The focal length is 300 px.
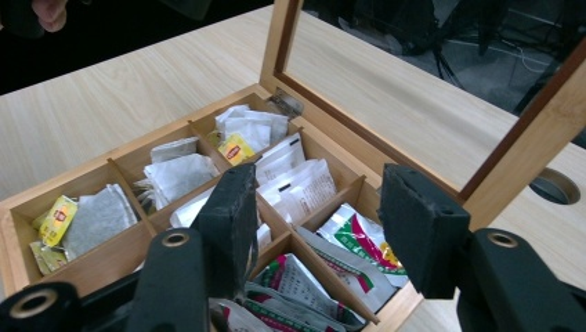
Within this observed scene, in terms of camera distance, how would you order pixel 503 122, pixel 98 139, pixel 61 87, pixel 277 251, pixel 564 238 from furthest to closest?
pixel 61 87 → pixel 503 122 → pixel 98 139 → pixel 564 238 → pixel 277 251

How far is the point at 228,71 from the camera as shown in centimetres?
44.5

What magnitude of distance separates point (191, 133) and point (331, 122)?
0.122 metres

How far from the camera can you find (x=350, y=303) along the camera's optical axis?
0.168 metres

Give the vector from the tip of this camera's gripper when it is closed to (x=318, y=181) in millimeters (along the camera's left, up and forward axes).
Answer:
(-13, -4, 129)

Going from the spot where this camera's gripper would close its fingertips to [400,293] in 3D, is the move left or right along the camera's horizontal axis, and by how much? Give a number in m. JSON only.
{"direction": "right", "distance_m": 0.051}

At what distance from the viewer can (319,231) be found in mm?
210

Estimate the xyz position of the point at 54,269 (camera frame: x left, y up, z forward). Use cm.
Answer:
(15.3, -6.6, 19.2)

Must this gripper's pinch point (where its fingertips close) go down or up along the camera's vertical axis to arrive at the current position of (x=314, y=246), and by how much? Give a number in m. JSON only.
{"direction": "down", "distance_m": 0.042}

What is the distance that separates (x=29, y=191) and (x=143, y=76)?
26.9 centimetres

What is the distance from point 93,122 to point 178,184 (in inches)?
9.24

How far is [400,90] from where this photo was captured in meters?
0.417

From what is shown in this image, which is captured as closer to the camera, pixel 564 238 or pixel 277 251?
pixel 277 251

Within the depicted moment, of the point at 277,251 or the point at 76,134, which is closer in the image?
the point at 277,251

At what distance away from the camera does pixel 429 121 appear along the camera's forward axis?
376 millimetres

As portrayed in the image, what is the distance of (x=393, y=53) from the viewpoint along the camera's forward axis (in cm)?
172.0

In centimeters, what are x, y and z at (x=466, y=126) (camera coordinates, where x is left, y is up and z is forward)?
(-21.7, 5.0, 37.1)

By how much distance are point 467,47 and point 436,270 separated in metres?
2.066

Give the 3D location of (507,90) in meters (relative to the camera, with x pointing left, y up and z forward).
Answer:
(-1.067, 0.375, 1.466)

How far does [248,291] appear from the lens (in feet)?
0.548

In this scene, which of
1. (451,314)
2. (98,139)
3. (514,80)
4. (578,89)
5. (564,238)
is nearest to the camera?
(578,89)

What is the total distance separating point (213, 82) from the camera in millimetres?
428

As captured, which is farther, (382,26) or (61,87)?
(382,26)

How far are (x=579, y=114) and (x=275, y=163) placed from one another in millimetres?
182

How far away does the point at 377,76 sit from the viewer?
17.27 inches

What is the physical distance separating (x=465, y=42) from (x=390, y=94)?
1.764m

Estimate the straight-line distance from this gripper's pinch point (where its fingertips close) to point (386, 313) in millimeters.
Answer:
96
